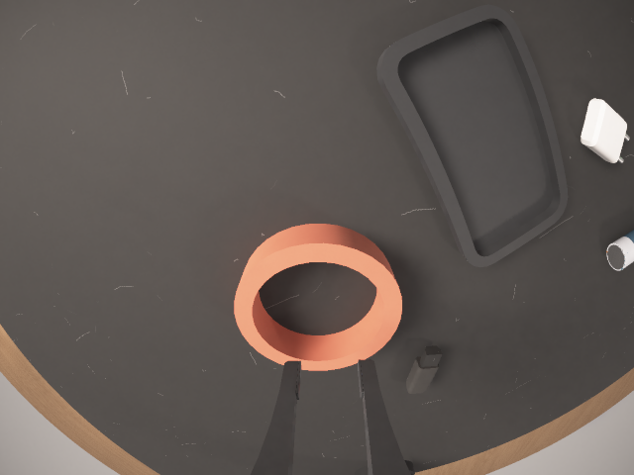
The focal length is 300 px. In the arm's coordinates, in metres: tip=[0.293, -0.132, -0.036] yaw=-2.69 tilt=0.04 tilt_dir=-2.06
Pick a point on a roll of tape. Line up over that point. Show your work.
Roll of tape: pixel (318, 249)
Going straight down, the gripper lands at: (325, 288)
Gap right in the image ≈ -0.003 m
Gap up in the image ≈ 0.042 m
Image right, in the arm's axes = (cos(yaw), sin(yaw)) = (cos(-2.69), sin(-2.69)) = (-0.900, -0.436)
Image up, in the arm's axes = (-sin(yaw), cos(yaw)) = (0.436, -0.900)
Move = gap right × image right + gap up × image up = -0.003 × (-0.900, -0.436) + 0.042 × (0.436, -0.900) = (0.021, -0.036) m
Target = tip + move = (0.293, -0.132) + (0.021, -0.036) = (0.314, -0.168) m
Distance to move = √(0.021² + (-0.036)²) = 0.042 m
Lined up before moving (within 0.02 m)? 0.042 ≥ 0.02, so no
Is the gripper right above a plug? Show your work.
Plug: pixel (423, 370)
Going straight down, the gripper lands at: (325, 288)
Gap right in the image ≈ 0.075 m
Gap up in the image ≈ -0.075 m
Image right, in the arm's axes = (cos(yaw), sin(yaw)) = (cos(-2.69), sin(-2.69)) = (-0.900, -0.436)
Image up, in the arm's axes = (-sin(yaw), cos(yaw)) = (0.436, -0.900)
Move = gap right × image right + gap up × image up = 0.075 × (-0.900, -0.436) + (-0.075) × (0.436, -0.900) = (-0.100, 0.035) m
Target = tip + move = (0.293, -0.132) + (-0.100, 0.035) = (0.193, -0.097) m
Distance to move = √((-0.100)² + 0.035²) = 0.106 m
Lined up (within 0.02 m)? 0.106 ≥ 0.02, so no
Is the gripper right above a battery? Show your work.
Battery: pixel (621, 251)
Going straight down, the gripper lands at: (325, 288)
Gap right in the image ≈ 0.255 m
Gap up in the image ≈ 0.022 m
Image right, in the arm's axes = (cos(yaw), sin(yaw)) = (cos(-2.69), sin(-2.69)) = (-0.900, -0.436)
Image up, in the arm's axes = (-sin(yaw), cos(yaw)) = (0.436, -0.900)
Move = gap right × image right + gap up × image up = 0.255 × (-0.900, -0.436) + 0.022 × (0.436, -0.900) = (-0.220, -0.131) m
Target = tip + move = (0.293, -0.132) + (-0.220, -0.131) = (0.073, -0.263) m
Distance to move = √((-0.220)² + (-0.131)²) = 0.256 m
Lined up (within 0.02 m)? 0.256 ≥ 0.02, so no
